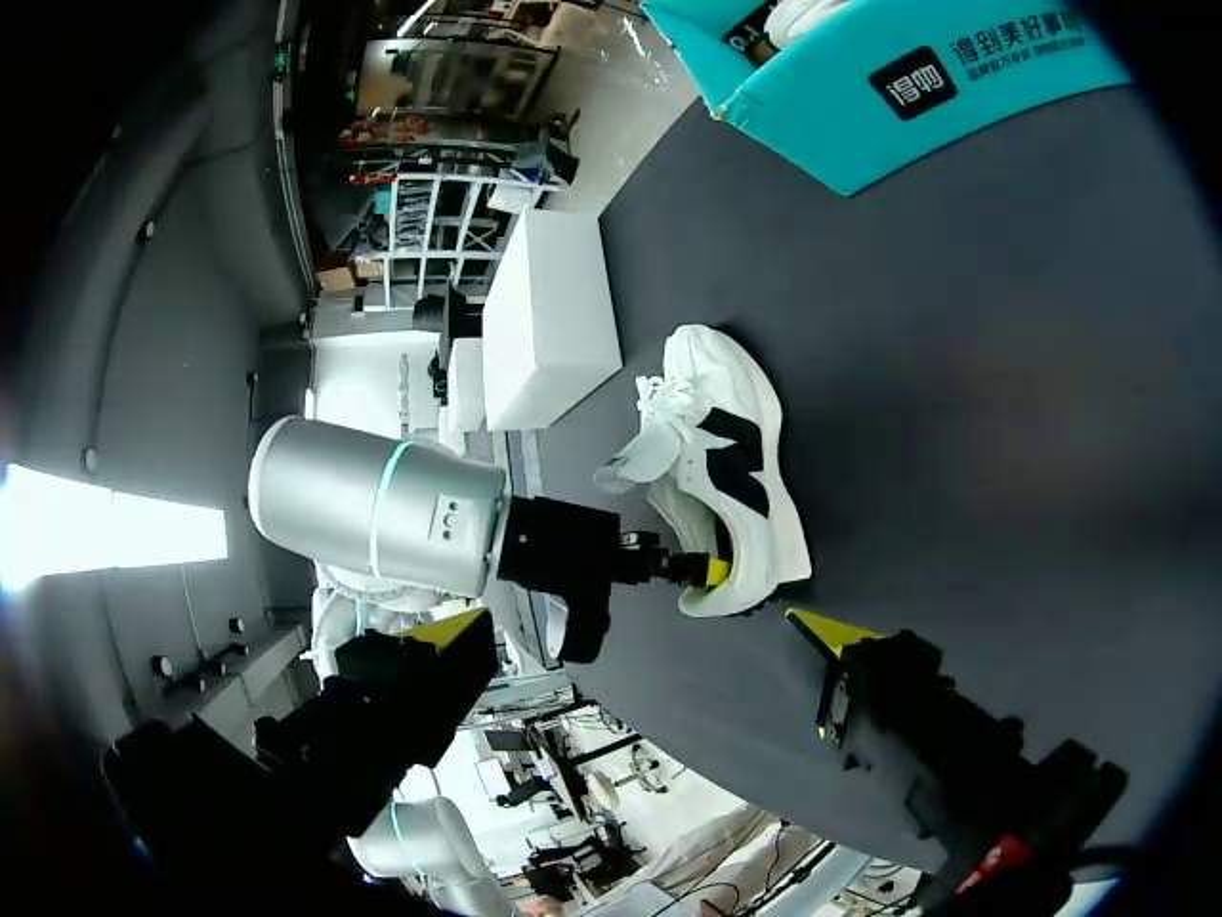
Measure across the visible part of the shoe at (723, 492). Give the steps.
Real size: about 23.5 cm
Endpoints: (647, 378), (783, 582)
Apparent size = sqrt((783 - 647)^2 + (582 - 378)^2) = 245 px
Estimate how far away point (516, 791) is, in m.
3.41
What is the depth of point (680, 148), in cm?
42.0
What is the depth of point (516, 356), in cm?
59.6
